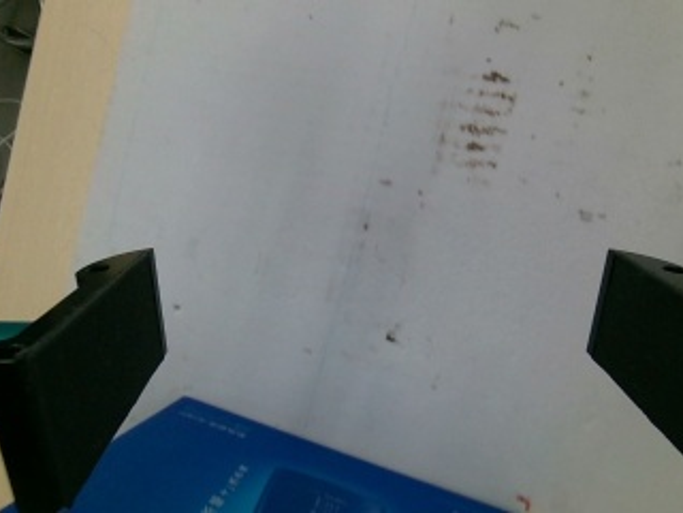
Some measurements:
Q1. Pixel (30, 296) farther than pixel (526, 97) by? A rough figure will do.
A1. My estimate is 8 cm.

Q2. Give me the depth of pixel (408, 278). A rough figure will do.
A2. Approximately 31 cm.

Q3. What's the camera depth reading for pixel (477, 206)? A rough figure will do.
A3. Somewhere near 30 cm.

